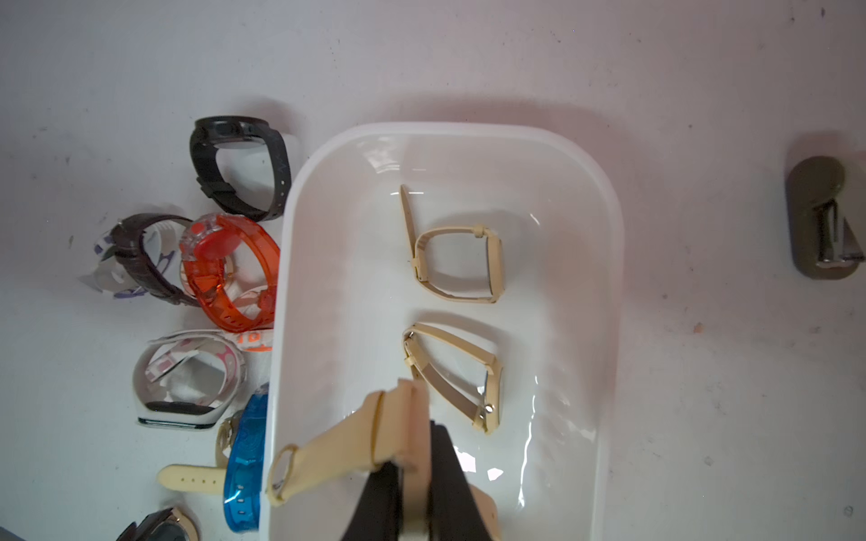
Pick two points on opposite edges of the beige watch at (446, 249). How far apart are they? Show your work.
Real size ≈ 4.5 cm
Edge pixels: (427, 289), (458, 226)
Apparent size = sqrt((458 - 427)^2 + (289 - 226)^2) = 70 px
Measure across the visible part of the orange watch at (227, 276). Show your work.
Real size ≈ 7.1 cm
Edge pixels: (223, 328), (232, 215)
Apparent size = sqrt((232 - 223)^2 + (328 - 215)^2) = 113 px
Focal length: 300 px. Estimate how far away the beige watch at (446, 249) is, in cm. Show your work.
Distance from the camera = focal length * real size / apparent size = 300 * 4.5 / 70 = 19.3 cm
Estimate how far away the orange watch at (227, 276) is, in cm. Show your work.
Distance from the camera = focal length * real size / apparent size = 300 * 7.1 / 113 = 18.8 cm
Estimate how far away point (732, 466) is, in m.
0.187
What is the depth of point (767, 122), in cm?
18.9
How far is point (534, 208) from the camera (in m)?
0.196
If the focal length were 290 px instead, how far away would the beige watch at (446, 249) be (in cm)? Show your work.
Distance from the camera = focal length * real size / apparent size = 290 * 4.5 / 70 = 18.6 cm
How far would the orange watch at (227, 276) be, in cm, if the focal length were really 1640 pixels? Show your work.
Distance from the camera = focal length * real size / apparent size = 1640 * 7.1 / 113 = 103.0 cm
